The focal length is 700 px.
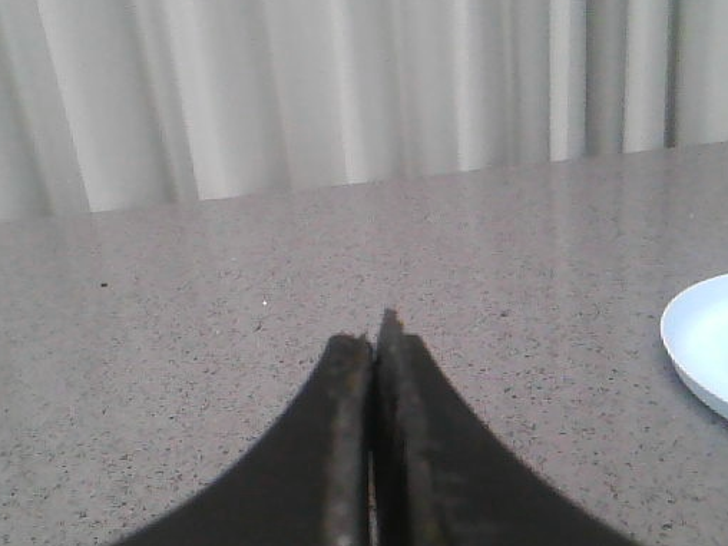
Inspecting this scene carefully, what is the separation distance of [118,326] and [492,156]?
467mm

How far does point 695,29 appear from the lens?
774mm

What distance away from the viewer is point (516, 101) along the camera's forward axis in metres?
0.81

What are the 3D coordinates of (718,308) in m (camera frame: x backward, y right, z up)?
(-0.462, 0.233, -0.023)

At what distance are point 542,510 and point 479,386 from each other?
368 mm

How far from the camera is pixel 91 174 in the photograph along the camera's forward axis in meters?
0.80

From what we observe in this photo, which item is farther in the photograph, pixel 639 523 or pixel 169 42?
pixel 169 42

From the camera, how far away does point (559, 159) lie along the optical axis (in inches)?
31.94

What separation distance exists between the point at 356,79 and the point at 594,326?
1.372 feet

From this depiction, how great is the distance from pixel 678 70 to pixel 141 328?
654 mm

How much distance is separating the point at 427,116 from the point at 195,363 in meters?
0.44

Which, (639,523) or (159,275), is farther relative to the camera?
(159,275)

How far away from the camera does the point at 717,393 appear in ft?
1.22

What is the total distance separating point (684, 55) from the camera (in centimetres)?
79.2

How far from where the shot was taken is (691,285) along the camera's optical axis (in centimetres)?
51.2

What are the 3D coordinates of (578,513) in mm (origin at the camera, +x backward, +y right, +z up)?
(-71, 21, -24)

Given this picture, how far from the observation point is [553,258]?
579 millimetres

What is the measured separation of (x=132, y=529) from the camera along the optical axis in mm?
364

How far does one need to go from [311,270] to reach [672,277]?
0.954 feet

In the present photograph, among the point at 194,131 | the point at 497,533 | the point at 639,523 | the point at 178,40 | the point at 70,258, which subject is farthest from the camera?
the point at 194,131

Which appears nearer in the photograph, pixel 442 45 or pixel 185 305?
pixel 185 305

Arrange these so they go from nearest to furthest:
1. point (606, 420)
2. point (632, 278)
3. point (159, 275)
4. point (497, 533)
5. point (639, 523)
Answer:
point (497, 533)
point (639, 523)
point (606, 420)
point (632, 278)
point (159, 275)

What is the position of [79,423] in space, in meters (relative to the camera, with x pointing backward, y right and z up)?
(-0.450, -0.176, -0.093)
